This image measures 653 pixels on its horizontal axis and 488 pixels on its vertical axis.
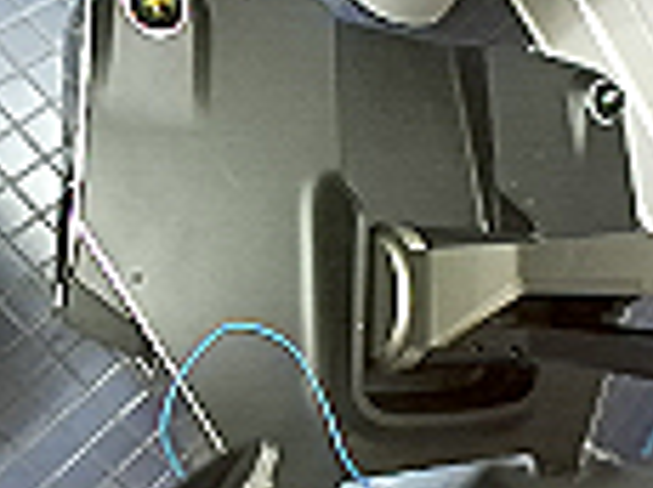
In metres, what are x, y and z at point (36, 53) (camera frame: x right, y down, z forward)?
(-0.295, -0.194, 0.521)

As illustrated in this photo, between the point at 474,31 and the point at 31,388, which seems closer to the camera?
the point at 31,388

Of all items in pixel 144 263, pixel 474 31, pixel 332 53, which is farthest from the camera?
pixel 474 31

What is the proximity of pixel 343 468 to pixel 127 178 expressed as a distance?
0.296 meters

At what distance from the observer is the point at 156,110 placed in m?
0.422

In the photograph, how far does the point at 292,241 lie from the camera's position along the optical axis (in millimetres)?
441

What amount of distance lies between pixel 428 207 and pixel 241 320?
24.3cm

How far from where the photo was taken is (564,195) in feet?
1.930

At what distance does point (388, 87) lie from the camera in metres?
0.572

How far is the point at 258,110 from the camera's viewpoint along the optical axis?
1.507 ft

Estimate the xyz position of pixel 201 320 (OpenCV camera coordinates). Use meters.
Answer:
(-0.099, 0.061, 0.398)

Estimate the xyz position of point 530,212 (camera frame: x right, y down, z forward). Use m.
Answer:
(0.224, -0.034, 0.560)

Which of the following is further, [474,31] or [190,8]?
[474,31]

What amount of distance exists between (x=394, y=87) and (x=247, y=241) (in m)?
0.268

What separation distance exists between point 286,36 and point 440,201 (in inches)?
8.98

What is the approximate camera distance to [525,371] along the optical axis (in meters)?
0.506

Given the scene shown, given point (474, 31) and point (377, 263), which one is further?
point (474, 31)

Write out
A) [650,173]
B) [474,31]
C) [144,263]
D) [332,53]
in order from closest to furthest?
[144,263] → [332,53] → [474,31] → [650,173]

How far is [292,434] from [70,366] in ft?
1.084

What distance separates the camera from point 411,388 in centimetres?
50.0

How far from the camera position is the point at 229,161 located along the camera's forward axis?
43.8cm

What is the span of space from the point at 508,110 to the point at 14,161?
54.4cm

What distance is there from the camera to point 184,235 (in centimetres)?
40.8
